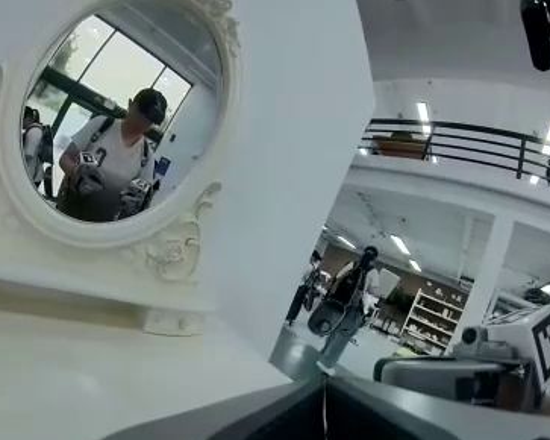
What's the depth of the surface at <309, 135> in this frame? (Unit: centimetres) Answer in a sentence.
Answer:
In camera coordinates, the surface at <309, 135> has a depth of 89.7 centimetres.
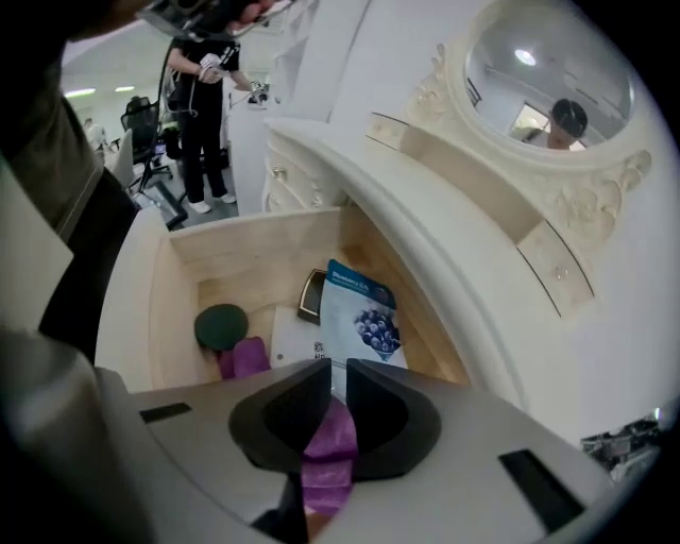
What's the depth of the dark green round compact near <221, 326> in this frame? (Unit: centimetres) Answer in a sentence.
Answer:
In camera coordinates, the dark green round compact near <221, 326> has a depth of 14.4 centimetres.
